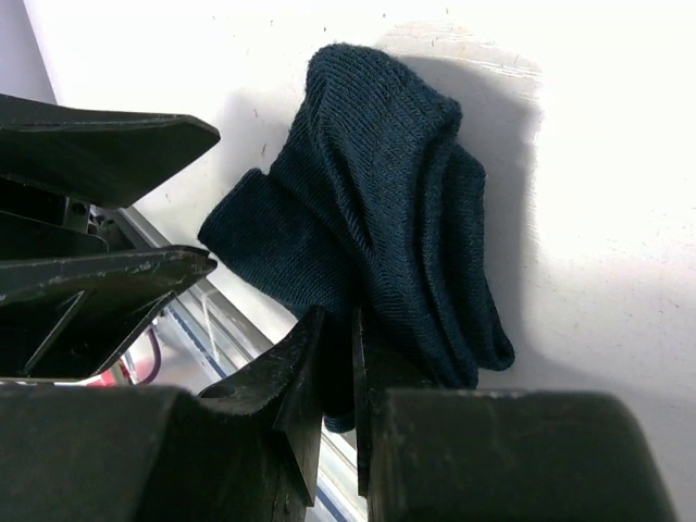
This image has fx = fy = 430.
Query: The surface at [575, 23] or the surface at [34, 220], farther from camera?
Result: surface at [34, 220]
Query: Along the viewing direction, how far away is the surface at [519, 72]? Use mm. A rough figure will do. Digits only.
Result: 84
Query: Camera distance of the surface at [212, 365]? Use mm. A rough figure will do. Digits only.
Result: 342
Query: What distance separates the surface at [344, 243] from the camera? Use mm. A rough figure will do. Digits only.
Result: 132
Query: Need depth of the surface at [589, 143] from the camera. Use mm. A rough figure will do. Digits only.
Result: 78
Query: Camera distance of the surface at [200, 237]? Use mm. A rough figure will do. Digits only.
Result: 151
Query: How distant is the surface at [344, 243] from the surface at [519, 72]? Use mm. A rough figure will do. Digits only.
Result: 68
